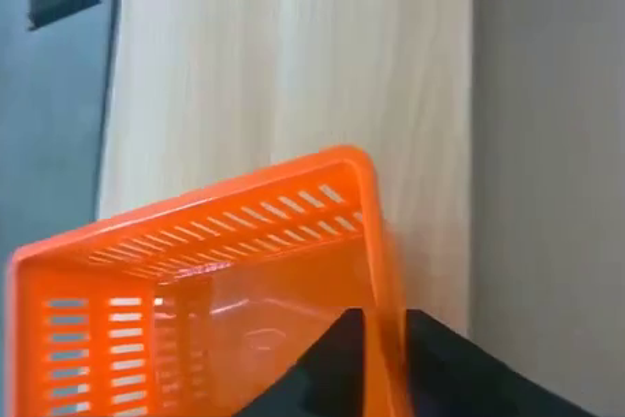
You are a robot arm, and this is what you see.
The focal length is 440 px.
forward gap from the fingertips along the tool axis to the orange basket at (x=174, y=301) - 78 millimetres.
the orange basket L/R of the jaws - Left.
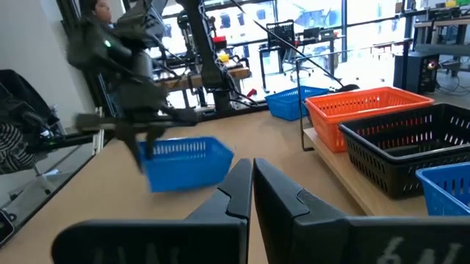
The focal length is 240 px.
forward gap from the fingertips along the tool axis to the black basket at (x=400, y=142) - 239 millimetres.
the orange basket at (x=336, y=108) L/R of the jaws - Right.
